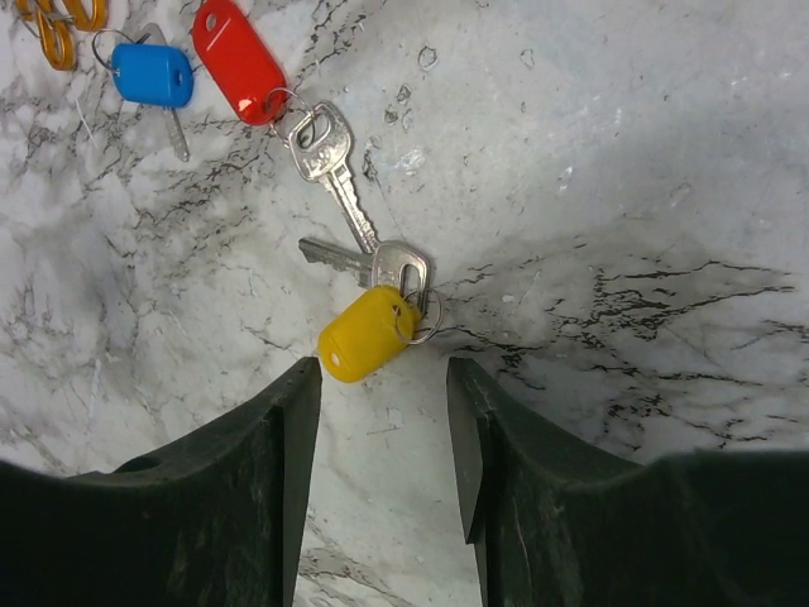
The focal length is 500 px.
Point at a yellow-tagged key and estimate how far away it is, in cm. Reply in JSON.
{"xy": [360, 340], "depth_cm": 16.8}
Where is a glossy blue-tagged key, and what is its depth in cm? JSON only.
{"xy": [153, 75], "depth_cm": 19.3}
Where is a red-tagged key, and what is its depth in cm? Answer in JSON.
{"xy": [229, 44], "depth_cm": 16.6}
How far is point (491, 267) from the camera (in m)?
0.14
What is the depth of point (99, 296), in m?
0.28
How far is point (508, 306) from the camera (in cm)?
13.9
